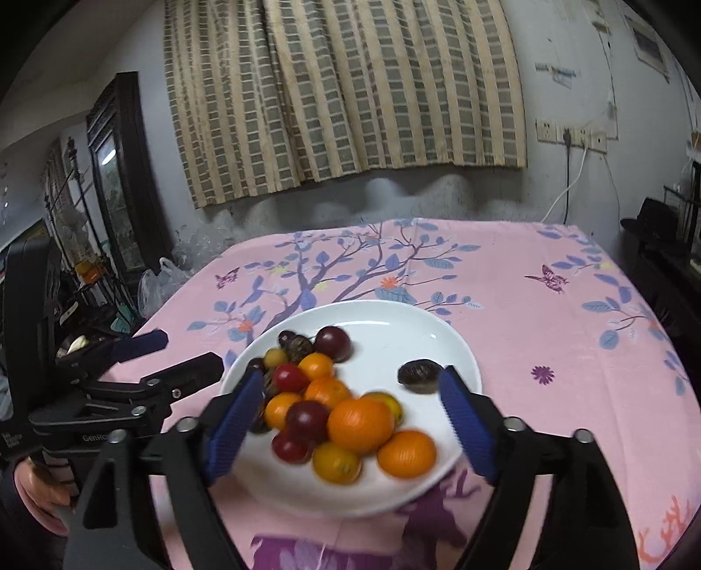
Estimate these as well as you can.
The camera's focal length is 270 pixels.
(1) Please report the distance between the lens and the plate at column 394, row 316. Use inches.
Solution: The depth is 12.7 inches.
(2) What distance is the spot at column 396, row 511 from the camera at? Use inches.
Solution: The camera is 6.2 inches from the spot at column 396, row 511.
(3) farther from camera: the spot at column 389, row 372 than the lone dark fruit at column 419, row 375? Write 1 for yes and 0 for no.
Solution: 1
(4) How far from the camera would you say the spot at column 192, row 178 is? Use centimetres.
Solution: I'd estimate 104.4 centimetres.
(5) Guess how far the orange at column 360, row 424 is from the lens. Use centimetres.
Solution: 16.3 centimetres, roughly.
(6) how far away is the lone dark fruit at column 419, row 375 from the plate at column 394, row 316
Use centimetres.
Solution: They're about 10.0 centimetres apart.
